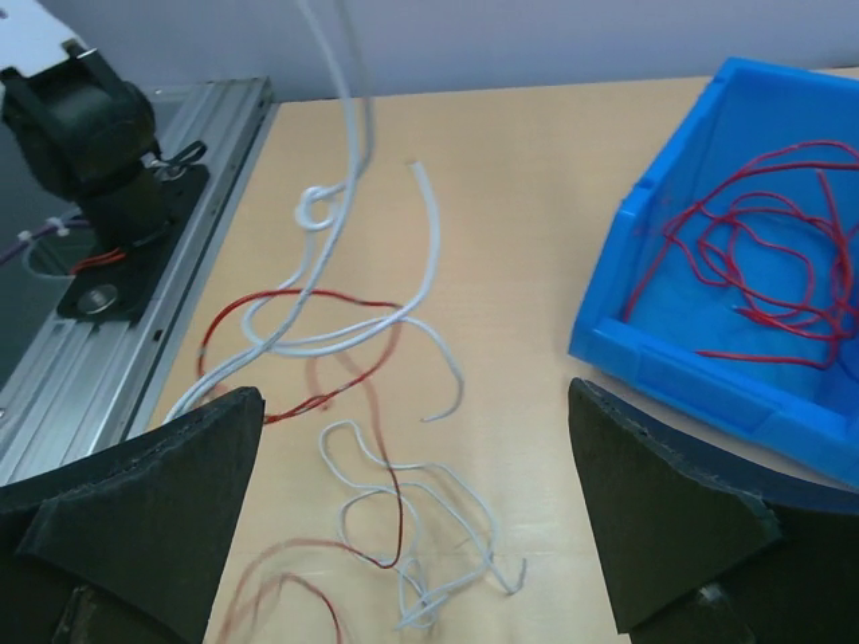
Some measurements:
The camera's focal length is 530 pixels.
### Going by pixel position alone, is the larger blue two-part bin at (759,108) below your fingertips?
No.

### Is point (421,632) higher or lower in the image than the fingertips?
Lower.

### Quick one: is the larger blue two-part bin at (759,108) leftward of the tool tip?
No.

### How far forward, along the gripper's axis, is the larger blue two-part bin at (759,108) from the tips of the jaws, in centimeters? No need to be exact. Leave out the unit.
27

